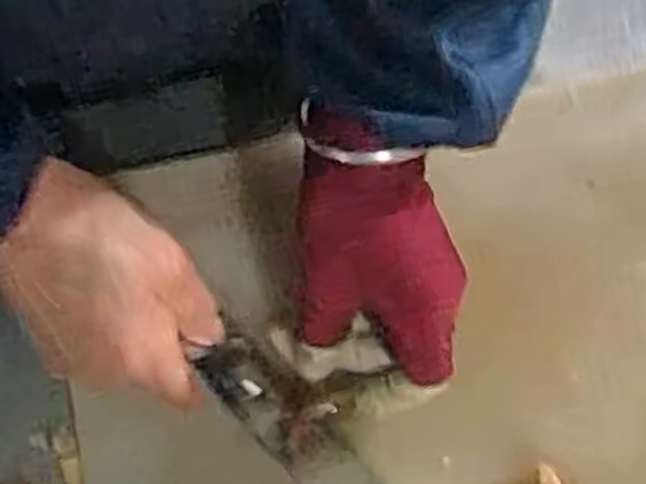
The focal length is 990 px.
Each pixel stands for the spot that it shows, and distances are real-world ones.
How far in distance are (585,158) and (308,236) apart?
0.547 ft

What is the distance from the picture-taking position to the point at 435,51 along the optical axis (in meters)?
0.38

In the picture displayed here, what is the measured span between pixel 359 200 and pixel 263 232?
0.283ft

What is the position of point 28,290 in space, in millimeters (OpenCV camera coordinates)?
(-113, 19, 384)

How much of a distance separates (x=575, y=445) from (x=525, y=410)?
0.03m

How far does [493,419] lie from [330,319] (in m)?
0.10

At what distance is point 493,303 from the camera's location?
499 mm

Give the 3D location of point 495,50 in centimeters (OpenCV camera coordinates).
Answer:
(6.9, -7.7, 40.1)

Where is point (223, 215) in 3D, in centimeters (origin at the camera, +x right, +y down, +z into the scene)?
(-4.9, -1.3, 49.4)

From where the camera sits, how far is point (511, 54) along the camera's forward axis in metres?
0.41

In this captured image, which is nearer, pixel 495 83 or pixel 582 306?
pixel 495 83

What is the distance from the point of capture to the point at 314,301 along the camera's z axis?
43.9cm

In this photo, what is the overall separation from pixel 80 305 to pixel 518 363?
22.5 cm

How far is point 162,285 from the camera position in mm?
388

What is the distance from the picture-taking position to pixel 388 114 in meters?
0.39

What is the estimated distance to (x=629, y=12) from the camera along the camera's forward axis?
54.1cm

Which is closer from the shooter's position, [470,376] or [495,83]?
[495,83]

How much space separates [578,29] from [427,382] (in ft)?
0.72

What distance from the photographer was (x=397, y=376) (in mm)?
458

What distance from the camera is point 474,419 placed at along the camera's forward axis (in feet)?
1.58

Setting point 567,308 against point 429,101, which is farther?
point 567,308
